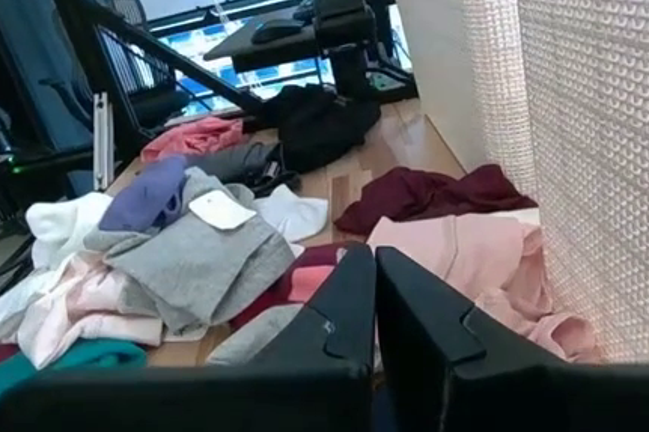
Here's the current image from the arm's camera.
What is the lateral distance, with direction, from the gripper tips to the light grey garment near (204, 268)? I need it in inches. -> 4.1 inches to the left
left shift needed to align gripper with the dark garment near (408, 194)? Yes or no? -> no
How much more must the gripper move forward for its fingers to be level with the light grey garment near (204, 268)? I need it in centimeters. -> about 20.6 centimeters
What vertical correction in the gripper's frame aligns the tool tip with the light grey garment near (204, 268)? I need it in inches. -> 4.9 inches down
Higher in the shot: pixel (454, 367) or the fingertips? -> the fingertips
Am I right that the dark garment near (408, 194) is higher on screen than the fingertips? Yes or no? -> yes
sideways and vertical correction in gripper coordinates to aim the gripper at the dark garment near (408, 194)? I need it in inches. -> 2.0 inches to the right, 4.0 inches down
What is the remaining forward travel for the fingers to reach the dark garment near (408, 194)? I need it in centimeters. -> about 28.8 centimeters
